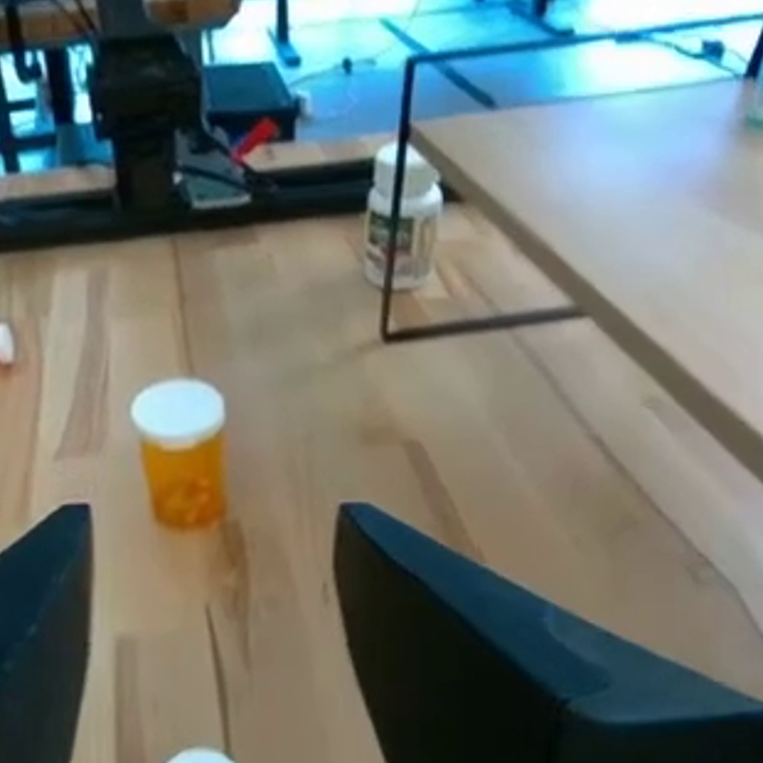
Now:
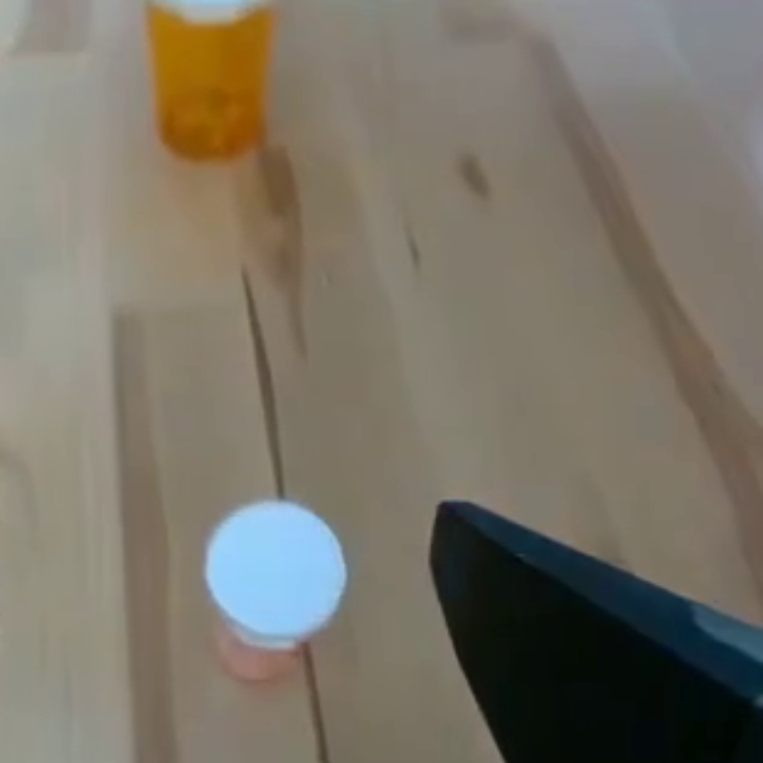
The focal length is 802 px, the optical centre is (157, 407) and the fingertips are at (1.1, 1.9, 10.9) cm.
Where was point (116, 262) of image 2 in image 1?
[119, 601]
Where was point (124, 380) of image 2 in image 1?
[121, 684]
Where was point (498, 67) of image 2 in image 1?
[386, 463]
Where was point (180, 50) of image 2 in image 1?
[160, 465]
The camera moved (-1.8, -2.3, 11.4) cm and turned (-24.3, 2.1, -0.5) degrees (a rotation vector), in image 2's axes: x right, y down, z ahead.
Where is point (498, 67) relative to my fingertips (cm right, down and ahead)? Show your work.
Same point in image 1: (386, 463)
Lens distortion: small
Without the rotation = (386, 463) rotated by (24.3, -2.1, 0.5) degrees = (368, 114)
Shift in x = 368 - 498 = -130 px
Pixels from centre = 368 - 157 = 211 px
Depth = (focal length * move right - pixels from centre * move ahead) / shift = (802 * (-1.8) - 211 * 11.4) / (-130) = (-1443.6 - 2405.4) / (-130) = -3849 / (-130) = 29.6 cm
Right of the camera: about 12.7 cm
Down from the camera: about -12.7 cm
From the fingertips = (right, down, depth) - fingertips = (12.7, -12.7, 29.6) - (1.1, 1.9, 10.9) = (11.6, -14.6, 18.7) cm
Would the fingertips close on that exact spot? no
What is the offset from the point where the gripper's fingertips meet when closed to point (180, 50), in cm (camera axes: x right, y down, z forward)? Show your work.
Same point in image 1: (160, 465)
Lens distortion: small
Without the rotation = (160, 465) rotated by (24.3, -2.1, 0.5) degrees = (130, 112)
Shift in y = 112 - 50 = 62 px
Pixels from centre = 112 - 407 = -295 px
Depth = (focal length * move down - pixels from centre * move ahead) / shift = (802 * (-2.3) - (-295) * 11.4) / 62 = (-1844.6 - (-3363)) / 62 = 1518.4 / 62 = 24.5 cm
Right of the camera = (x - centre x) * depth / focal length = (180 - 157) * 24.5 / 802 = 0.7 cm
Down from the camera = (y - centre y) * depth / focal length = (50 - 407) * 24.5 / 802 = -10.9 cm
From the fingertips = (right, down, depth) - fingertips = (0.7, -10.9, 24.5) - (1.1, 1.9, 10.9) = (-0.4, -12.8, 13.6) cm
Would the fingertips close on that exact spot? no
